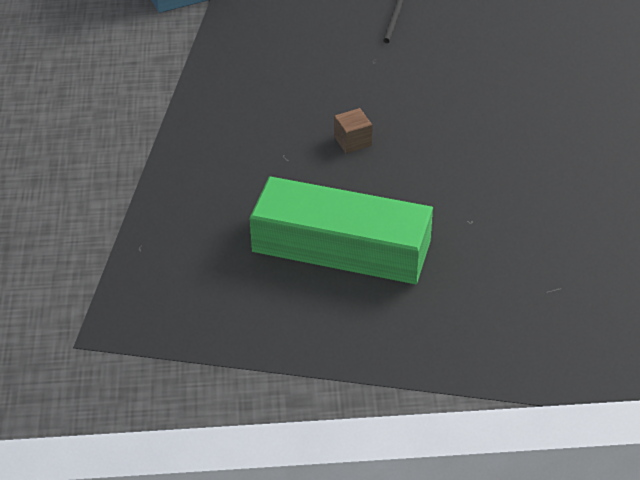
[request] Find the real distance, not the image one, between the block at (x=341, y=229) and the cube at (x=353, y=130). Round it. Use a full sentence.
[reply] The segment joining the block at (x=341, y=229) and the cube at (x=353, y=130) has a length of 0.12 meters.
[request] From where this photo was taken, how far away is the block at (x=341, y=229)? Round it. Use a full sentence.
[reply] The camera sees the block at (x=341, y=229) at a depth of 0.81 meters.
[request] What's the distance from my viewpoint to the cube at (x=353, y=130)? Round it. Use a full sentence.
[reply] Relative to the camera, the cube at (x=353, y=130) sits at a depth of 0.90 meters.
